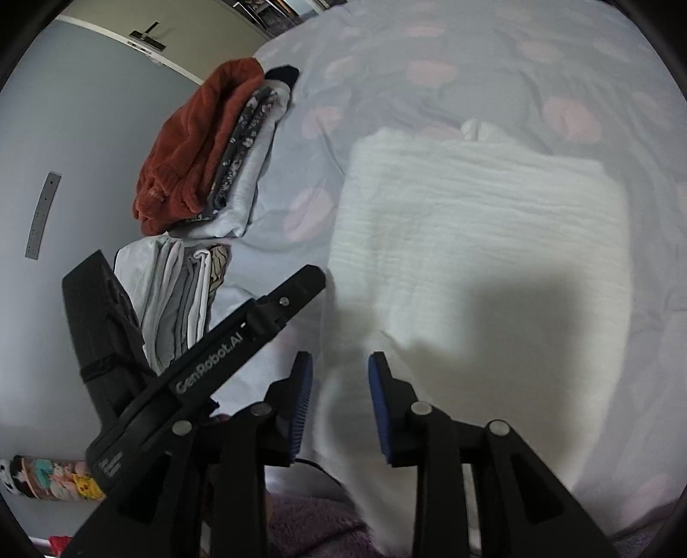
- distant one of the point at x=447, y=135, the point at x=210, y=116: The point at x=210, y=116.
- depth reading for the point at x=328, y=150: 0.321m.
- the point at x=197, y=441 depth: 0.062m.
